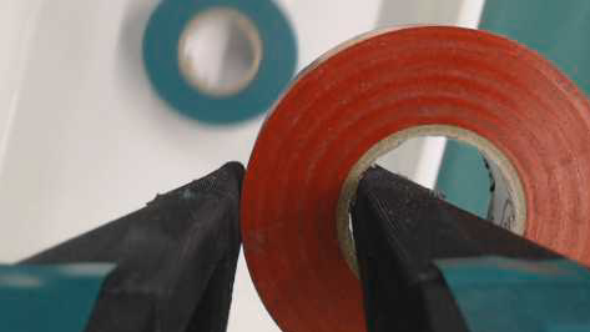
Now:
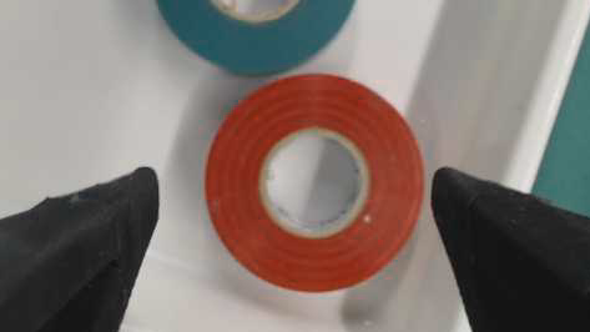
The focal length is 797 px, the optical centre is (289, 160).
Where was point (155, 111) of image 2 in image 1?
[152, 157]
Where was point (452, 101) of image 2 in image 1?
hidden
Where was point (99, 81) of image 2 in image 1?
[109, 137]
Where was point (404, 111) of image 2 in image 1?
hidden
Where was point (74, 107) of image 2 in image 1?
[92, 157]
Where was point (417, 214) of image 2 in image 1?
hidden
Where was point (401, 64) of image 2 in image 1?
hidden
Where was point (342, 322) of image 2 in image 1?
hidden
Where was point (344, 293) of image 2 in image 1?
hidden
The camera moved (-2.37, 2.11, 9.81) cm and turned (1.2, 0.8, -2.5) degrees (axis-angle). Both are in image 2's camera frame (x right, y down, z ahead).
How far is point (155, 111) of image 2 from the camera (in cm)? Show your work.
Match in image 1: (152, 157)
Lens distortion: small
With the camera's turn undone = (152, 157) rotated by (-1.2, -0.8, 2.5) degrees = (140, 167)
Shift in y = 167 - 111 = 56 px
Pixels from centre = 167 - 160 = 7 px
Depth = (focal length * move down - pixels from centre * move ahead) / shift = (797 * 2.11 - 7 * 9.81) / 56 = (1681.67 - 68.67) / 56 = 1613 / 56 = 28.8 cm
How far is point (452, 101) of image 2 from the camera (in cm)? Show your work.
Match in image 1: hidden, so can't triangulate
Estimated depth ~ 29.0 cm
